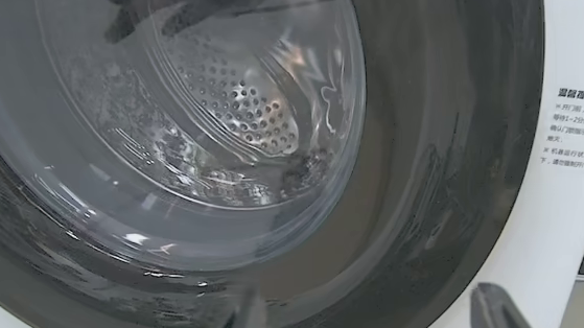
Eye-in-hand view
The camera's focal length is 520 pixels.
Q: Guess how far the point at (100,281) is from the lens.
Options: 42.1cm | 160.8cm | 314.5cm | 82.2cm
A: 42.1cm
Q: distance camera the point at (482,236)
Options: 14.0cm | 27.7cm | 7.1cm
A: 27.7cm
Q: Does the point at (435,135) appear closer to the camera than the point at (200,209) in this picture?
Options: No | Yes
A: Yes
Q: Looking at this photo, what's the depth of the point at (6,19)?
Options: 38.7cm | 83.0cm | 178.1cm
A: 38.7cm
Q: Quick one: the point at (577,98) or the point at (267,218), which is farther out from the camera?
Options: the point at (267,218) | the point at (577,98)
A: the point at (267,218)
